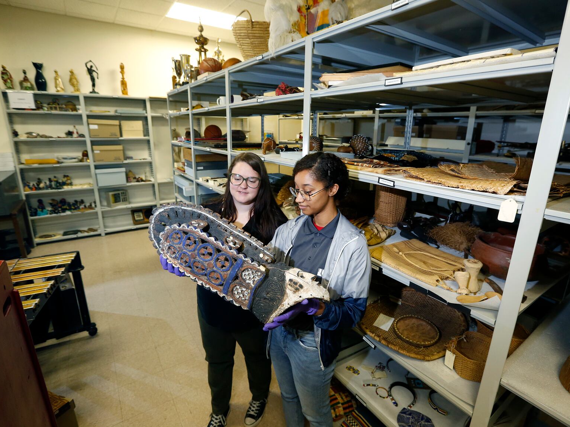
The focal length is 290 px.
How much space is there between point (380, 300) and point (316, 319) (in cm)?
91

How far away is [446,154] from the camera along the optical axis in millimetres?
3176

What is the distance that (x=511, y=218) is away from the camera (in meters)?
0.88

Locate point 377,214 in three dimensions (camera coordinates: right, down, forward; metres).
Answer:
(0.56, 0.00, 1.74)

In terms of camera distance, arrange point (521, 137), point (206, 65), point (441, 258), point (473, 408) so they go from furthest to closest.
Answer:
point (521, 137) → point (206, 65) → point (441, 258) → point (473, 408)

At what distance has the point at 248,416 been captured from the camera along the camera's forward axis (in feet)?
5.76

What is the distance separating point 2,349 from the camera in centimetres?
66

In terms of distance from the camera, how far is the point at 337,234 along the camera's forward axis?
1194 mm

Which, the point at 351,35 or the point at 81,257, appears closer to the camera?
the point at 351,35

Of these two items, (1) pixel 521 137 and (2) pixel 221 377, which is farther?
(1) pixel 521 137

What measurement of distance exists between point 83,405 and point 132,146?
428 cm

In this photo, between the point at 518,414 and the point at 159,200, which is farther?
the point at 159,200

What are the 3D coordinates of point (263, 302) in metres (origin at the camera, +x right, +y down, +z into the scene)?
(-0.08, 0.32, 1.02)

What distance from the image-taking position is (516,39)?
58.0 inches

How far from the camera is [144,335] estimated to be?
2.51 metres

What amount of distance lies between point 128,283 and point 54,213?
2226 millimetres

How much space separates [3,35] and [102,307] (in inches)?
157

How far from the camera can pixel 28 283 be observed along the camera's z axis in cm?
207

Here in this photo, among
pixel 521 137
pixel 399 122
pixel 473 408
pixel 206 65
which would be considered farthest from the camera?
pixel 399 122

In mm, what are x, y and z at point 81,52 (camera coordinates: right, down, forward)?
(-3086, -2452, 4391)

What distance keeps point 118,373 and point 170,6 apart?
425cm

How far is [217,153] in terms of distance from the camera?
322 centimetres

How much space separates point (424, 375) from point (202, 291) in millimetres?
1114
